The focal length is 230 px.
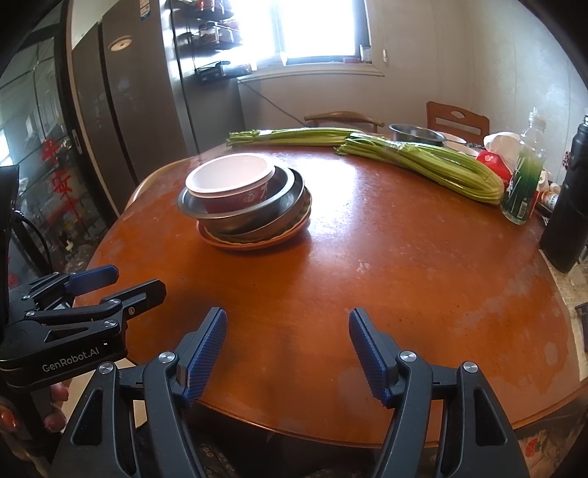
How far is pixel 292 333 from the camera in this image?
0.196m

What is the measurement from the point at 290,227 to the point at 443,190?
1.086ft

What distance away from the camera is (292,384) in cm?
16.0

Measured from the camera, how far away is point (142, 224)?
1.215 feet

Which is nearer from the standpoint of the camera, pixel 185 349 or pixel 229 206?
pixel 185 349

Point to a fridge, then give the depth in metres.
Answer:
(140, 92), 0.687 metres

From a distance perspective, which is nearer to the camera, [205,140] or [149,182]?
[149,182]

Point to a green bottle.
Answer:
[523, 184]

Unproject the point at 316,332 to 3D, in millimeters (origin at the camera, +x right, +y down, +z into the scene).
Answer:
(24, 73, 194)

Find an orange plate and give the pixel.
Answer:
[255,246]

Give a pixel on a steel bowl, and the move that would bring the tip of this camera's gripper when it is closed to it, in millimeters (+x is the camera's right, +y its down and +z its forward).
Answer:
(254, 211), offset (-36, -75, 88)

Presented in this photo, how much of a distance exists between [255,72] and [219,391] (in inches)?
62.23

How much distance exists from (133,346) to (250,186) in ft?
0.709

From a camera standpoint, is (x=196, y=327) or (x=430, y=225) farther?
(x=430, y=225)

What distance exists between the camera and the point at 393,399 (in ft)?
0.201

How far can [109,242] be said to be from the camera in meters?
0.340

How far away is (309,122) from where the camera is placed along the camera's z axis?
4.197 ft

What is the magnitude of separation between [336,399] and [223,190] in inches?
8.45

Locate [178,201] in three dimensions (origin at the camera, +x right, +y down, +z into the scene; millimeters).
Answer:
(-133, -60, 243)

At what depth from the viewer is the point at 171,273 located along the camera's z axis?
26.5cm

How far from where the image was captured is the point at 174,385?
0.063m
